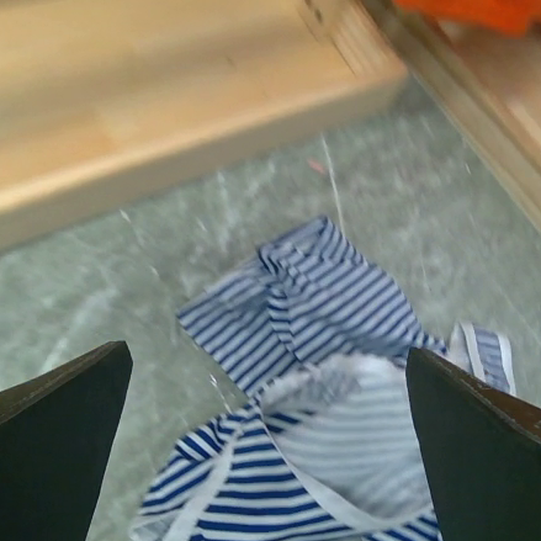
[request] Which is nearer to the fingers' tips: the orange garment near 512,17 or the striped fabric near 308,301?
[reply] striped fabric
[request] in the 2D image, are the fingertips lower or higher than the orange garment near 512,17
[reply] lower
